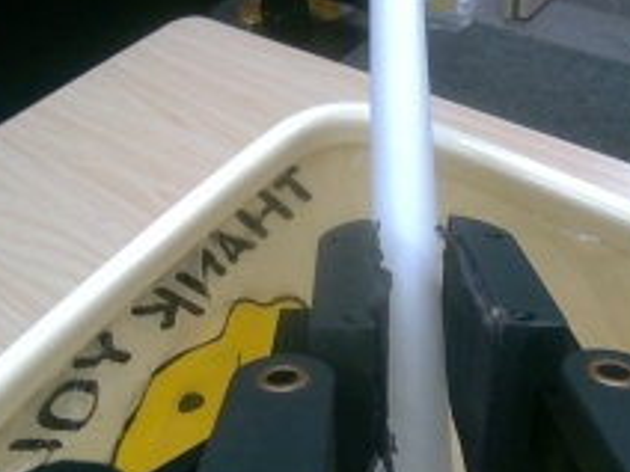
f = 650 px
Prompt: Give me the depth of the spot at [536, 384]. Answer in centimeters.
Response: 7.5 centimeters

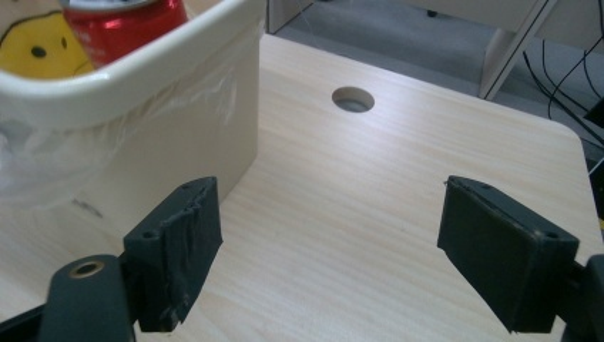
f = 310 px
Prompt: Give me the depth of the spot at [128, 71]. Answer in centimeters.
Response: 12.2 centimeters

